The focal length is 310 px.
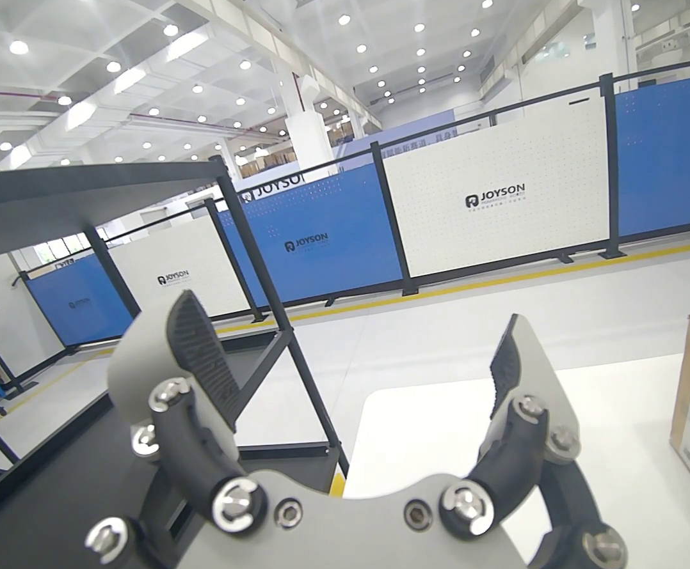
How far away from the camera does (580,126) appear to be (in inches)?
71.70

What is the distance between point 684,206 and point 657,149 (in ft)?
1.475

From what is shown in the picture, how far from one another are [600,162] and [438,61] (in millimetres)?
4366

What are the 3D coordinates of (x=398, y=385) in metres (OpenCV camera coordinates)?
(0.266, 0.502, 1.483)

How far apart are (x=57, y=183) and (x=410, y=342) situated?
175.0cm

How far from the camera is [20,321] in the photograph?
10.810 ft

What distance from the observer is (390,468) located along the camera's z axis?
0.393 meters

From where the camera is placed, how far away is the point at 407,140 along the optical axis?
2116 millimetres

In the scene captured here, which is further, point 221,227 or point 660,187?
point 221,227

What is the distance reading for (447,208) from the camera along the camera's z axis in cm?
220.0

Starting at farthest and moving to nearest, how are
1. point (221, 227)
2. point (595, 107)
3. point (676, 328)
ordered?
point (221, 227), point (595, 107), point (676, 328)

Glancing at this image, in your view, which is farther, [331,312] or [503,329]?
[331,312]

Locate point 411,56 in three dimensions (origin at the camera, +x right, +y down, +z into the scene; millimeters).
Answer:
(1050, -3665, 4911)

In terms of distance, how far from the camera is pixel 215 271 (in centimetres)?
284.2

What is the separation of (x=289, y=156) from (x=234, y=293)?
3164mm

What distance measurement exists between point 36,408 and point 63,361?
1281mm

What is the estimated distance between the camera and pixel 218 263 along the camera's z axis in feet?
9.172

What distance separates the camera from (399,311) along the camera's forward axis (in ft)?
7.432

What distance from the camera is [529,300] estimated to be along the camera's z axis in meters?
1.872

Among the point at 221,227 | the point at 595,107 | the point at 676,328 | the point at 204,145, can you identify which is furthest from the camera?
the point at 204,145

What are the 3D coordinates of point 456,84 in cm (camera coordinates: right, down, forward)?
(187.2, -339.1, 514.3)

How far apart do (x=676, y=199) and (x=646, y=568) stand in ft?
8.652

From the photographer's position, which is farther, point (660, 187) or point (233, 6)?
point (233, 6)
